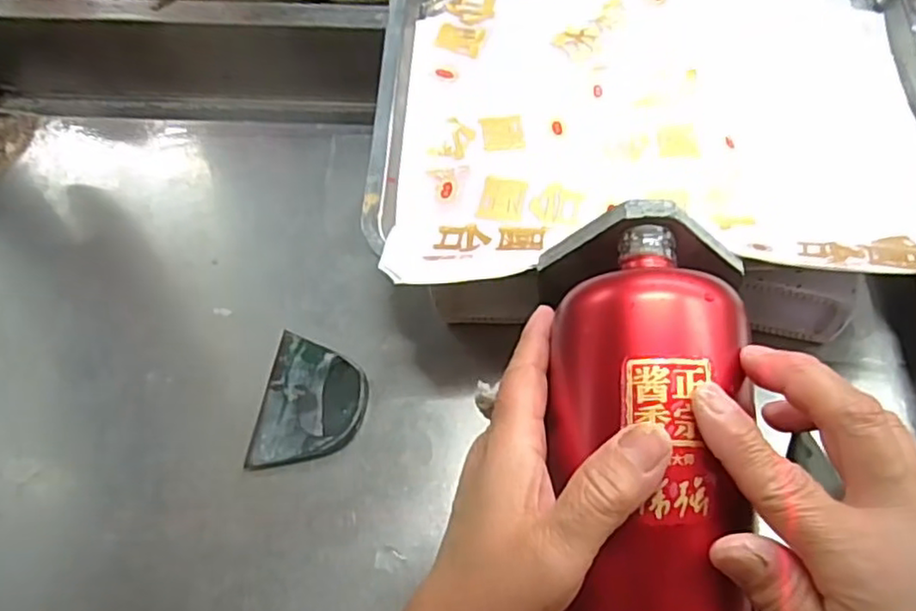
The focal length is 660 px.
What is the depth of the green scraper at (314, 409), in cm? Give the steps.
Endpoints: (293, 332), (252, 470)
Physical size ≈ 8.4 cm
Apparent size = sqrt((293 - 252)^2 + (470 - 332)^2) = 144 px
Depth = focal length * physical size / apparent size = 660 * 8.4 / 144 = 38.5 cm
